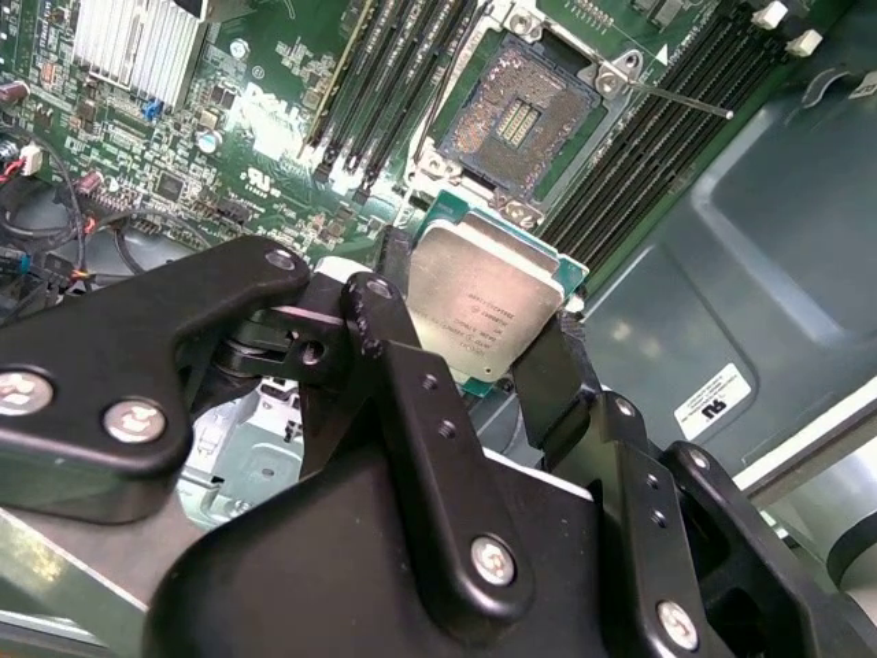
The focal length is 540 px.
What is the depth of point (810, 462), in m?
0.159
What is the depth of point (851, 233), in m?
0.182
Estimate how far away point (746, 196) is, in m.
0.236
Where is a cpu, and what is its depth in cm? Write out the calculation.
Location: (483, 309)
Edge pixels: (410, 256), (538, 333)
Size in pixels = √((538 - 410)² + (333 - 256)²) = 149 px
True size ≈ 4.2 cm
Depth = focal length × true size / size in pixels = 540 × 4.2 / 149 = 15.2 cm
